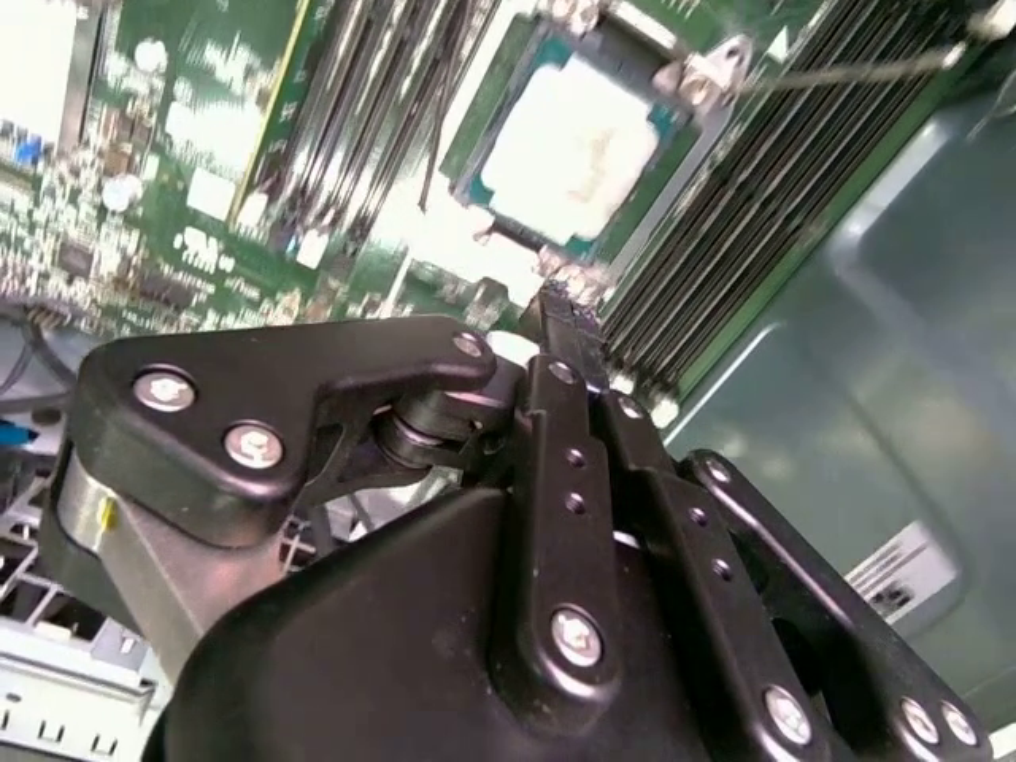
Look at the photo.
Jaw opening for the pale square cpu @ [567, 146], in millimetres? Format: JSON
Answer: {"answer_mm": 44}
